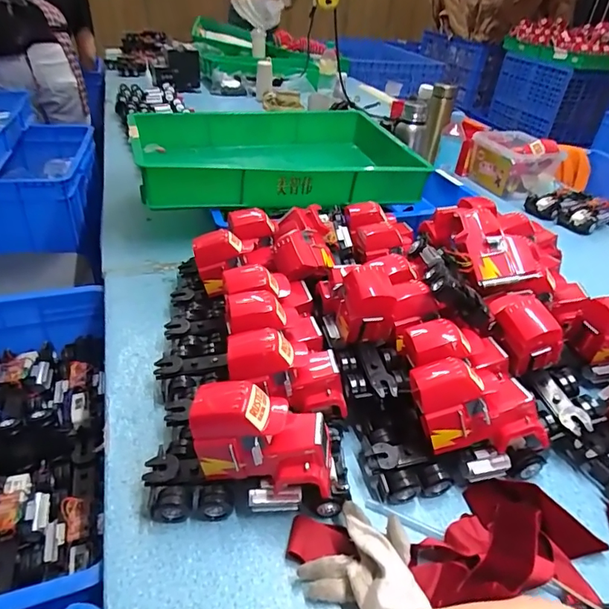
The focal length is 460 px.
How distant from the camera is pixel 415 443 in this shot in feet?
1.60

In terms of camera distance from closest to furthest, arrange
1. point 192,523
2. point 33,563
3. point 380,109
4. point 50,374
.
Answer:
point 192,523 < point 33,563 < point 50,374 < point 380,109

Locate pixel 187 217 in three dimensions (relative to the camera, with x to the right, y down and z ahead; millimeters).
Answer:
(-228, -168, 885)

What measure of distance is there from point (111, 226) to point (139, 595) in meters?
0.67

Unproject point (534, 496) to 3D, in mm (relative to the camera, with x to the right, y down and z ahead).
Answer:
(233, 195, 462)

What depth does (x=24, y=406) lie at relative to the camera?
0.64m

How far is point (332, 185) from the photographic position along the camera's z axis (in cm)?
82.8

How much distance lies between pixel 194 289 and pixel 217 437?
12.91 inches

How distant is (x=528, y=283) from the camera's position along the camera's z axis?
0.61m

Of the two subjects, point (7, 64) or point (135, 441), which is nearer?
point (135, 441)

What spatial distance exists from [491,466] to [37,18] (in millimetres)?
1749

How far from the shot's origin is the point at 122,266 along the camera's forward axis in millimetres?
757

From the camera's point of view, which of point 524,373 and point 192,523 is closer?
point 192,523

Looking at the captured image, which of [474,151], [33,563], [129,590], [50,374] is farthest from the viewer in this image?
[474,151]

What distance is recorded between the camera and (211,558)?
408mm

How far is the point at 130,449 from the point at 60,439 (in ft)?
0.65

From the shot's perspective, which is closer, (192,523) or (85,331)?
(192,523)

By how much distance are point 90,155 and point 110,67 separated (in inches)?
32.86

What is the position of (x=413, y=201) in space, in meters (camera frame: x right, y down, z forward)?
(0.216, -0.204, 0.903)

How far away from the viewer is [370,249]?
698 mm

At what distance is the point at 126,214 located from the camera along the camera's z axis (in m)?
0.94

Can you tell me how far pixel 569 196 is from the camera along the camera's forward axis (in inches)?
42.04

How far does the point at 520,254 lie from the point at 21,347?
771 mm
